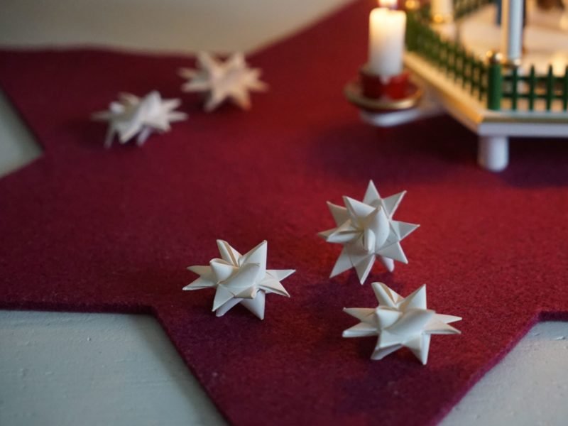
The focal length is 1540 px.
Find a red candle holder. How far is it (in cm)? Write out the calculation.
Location: (383, 92)
Edges: (345, 91), (422, 94)
Apparent size = sqrt((422 - 345)^2 + (94 - 91)^2) = 77 px
Actual size ≈ 3.2 cm
Depth = focal length * actual size / apparent size = 1540 * 3.2 / 77 = 64.0 cm
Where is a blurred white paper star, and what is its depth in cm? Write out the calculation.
Location: (400, 323)
Edges: (345, 312), (459, 330)
Apparent size = sqrt((459 - 345)^2 + (330 - 312)^2) = 115 px
Actual size ≈ 3.9 cm
Depth = focal length * actual size / apparent size = 1540 * 3.9 / 115 = 52.2 cm
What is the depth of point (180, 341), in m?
0.532
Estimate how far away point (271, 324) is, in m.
0.539
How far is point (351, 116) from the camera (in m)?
0.702
